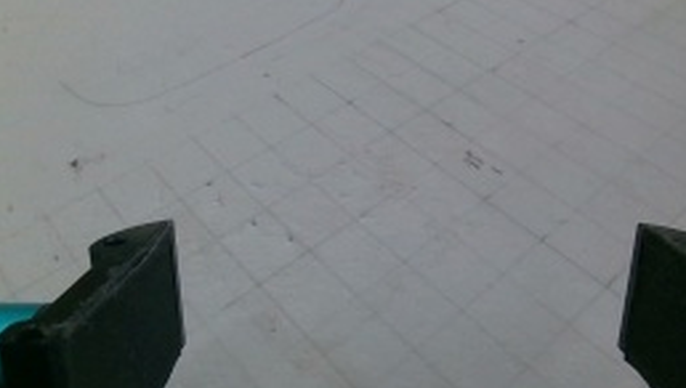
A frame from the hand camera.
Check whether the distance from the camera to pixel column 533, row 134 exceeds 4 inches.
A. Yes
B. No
A. Yes
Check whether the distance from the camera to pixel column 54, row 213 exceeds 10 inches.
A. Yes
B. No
B. No
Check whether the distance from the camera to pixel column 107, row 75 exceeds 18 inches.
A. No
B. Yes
A. No
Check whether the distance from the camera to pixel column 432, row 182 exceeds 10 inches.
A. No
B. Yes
A. No
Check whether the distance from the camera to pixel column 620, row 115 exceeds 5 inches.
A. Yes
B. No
A. Yes
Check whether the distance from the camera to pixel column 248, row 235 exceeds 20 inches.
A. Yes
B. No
B. No
